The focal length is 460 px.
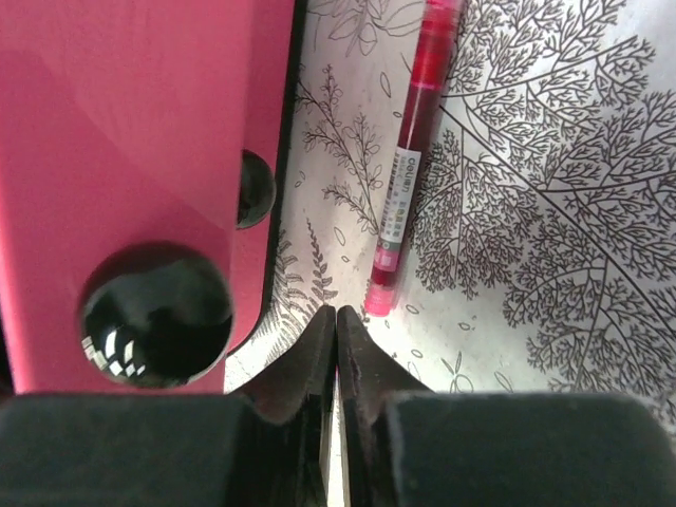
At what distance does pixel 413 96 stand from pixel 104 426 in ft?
0.395

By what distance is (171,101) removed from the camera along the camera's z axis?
8.8cm

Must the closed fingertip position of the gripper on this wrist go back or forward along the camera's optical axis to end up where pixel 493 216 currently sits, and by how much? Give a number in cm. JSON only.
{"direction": "back", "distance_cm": 2.3}

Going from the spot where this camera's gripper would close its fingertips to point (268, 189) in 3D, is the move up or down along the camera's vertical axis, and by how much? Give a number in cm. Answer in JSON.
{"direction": "up", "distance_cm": 4.3}

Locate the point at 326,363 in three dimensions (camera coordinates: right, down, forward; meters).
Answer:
(-0.002, 0.023, 0.096)

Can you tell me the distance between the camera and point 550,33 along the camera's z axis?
0.352ft

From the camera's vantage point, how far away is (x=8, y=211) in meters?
0.078

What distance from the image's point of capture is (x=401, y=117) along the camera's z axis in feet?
0.484

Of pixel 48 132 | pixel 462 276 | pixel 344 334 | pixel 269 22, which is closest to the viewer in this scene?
pixel 48 132

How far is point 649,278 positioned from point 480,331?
48 mm

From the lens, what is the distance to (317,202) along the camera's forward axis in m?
0.190

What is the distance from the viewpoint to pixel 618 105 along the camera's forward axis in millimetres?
99

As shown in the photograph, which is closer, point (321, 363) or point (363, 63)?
point (321, 363)

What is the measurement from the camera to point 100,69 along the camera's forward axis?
0.078 metres

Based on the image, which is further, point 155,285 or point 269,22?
point 269,22

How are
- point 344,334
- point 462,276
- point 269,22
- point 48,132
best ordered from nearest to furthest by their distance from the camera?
point 48,132 < point 344,334 < point 462,276 < point 269,22

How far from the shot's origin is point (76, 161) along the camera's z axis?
82mm

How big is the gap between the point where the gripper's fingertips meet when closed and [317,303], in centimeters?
5.3

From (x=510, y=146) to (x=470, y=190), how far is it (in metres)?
0.017

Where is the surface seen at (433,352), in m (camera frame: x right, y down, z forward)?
(0.032, 0.033, 0.151)

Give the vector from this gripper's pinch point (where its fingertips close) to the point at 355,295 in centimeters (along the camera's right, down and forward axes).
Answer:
(0.7, -0.4, 3.1)

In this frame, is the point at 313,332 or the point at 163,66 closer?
the point at 163,66

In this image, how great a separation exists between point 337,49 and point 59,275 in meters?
0.124

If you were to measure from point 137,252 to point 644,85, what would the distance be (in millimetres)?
110

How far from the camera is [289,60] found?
0.181 meters

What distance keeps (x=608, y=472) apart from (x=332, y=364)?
75 millimetres

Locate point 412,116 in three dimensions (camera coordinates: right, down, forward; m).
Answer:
(0.022, -0.040, 0.132)
